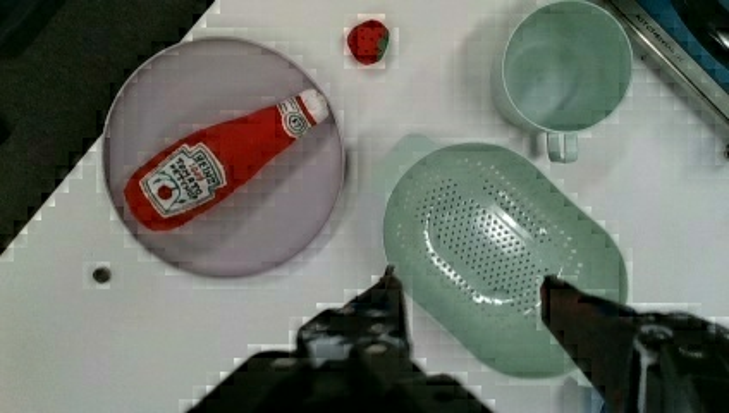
[request] How far is the surface at x=475, y=381 from the surface at x=630, y=376?
[reply] ~19.1 inches
[request] How far is the surface at x=592, y=370 from the surface at x=385, y=181?
[reply] ~17.2 inches
[request] How far is the surface at x=473, y=369 from the surface at x=578, y=334?
[reply] ~17.8 inches
[request] depth check: the surface at x=630, y=376 beyond the surface at x=475, y=381? Answer yes or no.
[reply] No
[request] The surface at x=385, y=181 or the surface at x=578, y=334, farther from camera?
[reply] The surface at x=385, y=181
[request] Range to the surface at x=387, y=365?
[reply] ~4.0 inches
